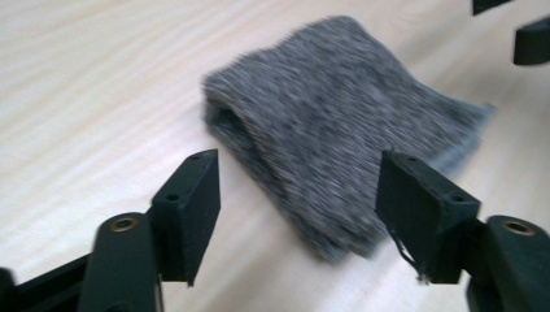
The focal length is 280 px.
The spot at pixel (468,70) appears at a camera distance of 0.262 metres.
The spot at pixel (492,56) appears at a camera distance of 0.278 metres.
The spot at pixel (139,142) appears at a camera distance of 0.179 metres.
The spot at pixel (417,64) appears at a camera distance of 0.254 metres.
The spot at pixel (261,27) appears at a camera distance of 0.248 metres.
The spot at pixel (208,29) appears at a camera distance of 0.237 metres.
